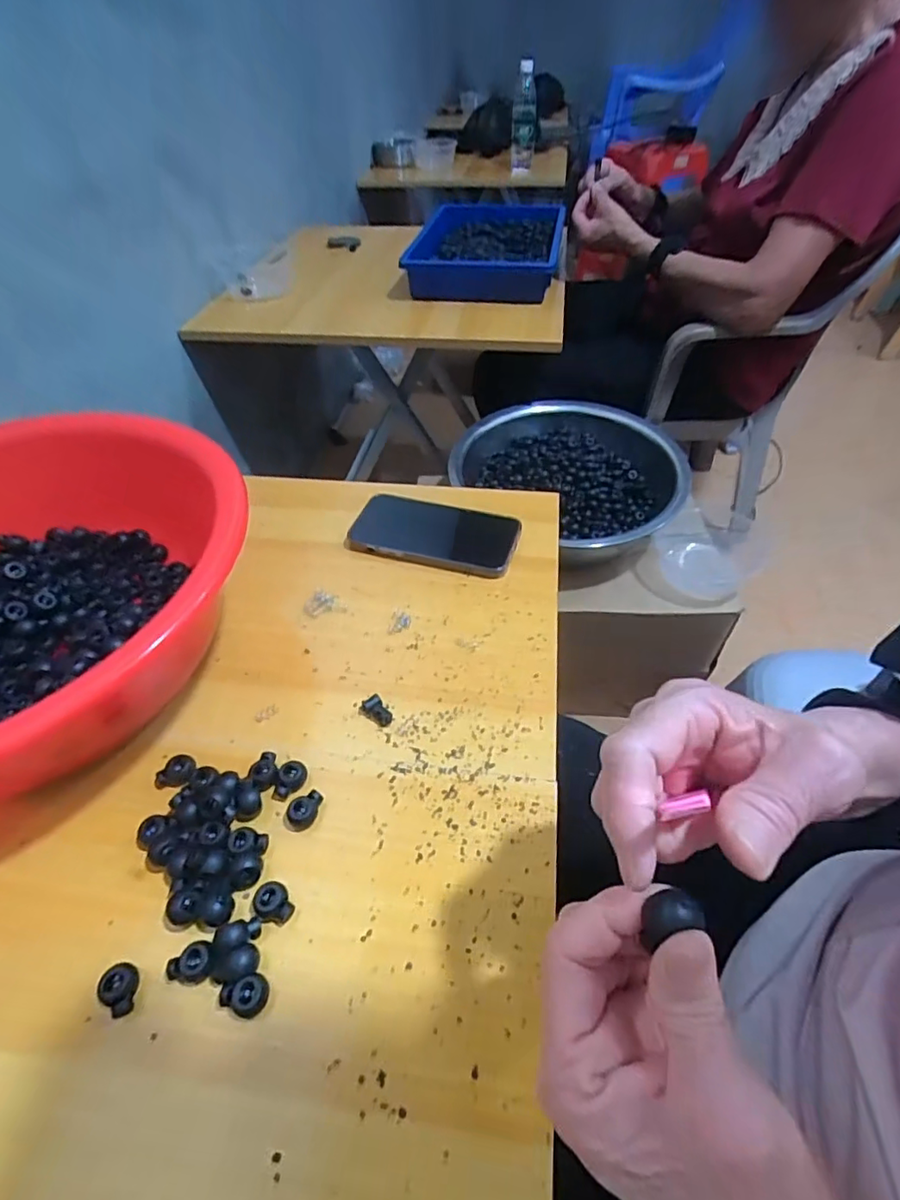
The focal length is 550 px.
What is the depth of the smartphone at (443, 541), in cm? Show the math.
Opposite edges: (354, 519), (514, 551)
Physical span across the line of sight ~ 14.9 cm
Span in the image = sqrt((514 - 354)**2 + (551 - 519)**2) = 163 px
Distance = focal length * physical span / span in the image = 550 * 14.9 / 163 = 50.3 cm
